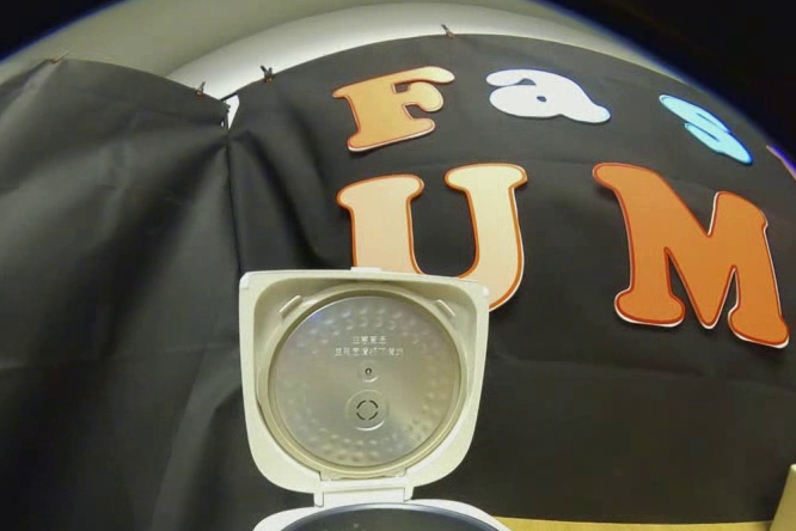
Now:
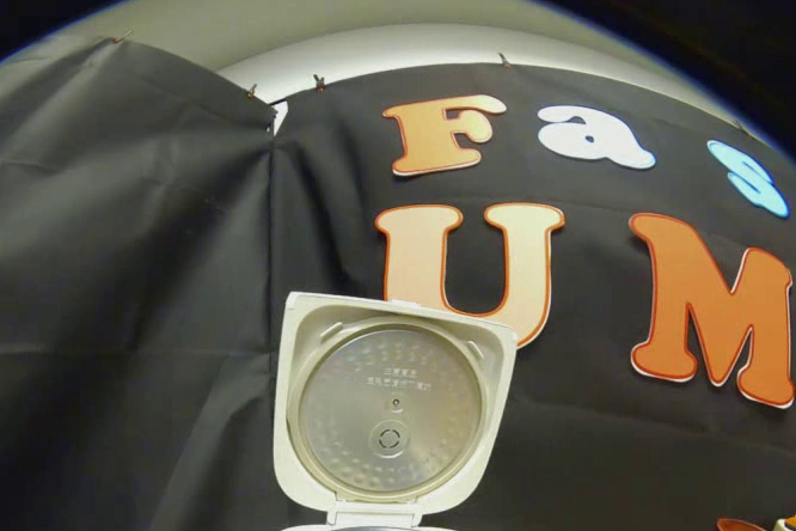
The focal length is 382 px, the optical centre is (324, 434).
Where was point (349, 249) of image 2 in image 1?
[316, 230]
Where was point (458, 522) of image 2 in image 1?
[454, 490]
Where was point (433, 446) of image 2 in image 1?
[415, 413]
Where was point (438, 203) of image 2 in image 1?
[397, 174]
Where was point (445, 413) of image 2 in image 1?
[422, 377]
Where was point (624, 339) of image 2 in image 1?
[605, 288]
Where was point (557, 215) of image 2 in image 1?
[519, 173]
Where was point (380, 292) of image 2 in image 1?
[348, 266]
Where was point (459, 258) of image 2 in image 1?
[425, 225]
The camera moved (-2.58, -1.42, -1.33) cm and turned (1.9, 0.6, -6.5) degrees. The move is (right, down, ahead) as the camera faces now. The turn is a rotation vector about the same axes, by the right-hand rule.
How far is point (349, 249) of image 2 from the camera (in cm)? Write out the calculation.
Match in image 1: (316, 230)
Lens distortion: too large to triangulate
Estimated depth ≈ 68.2 cm
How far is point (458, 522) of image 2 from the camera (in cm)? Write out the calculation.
Match in image 1: (454, 490)
Lens distortion: too large to triangulate
Estimated depth ≈ 63.0 cm
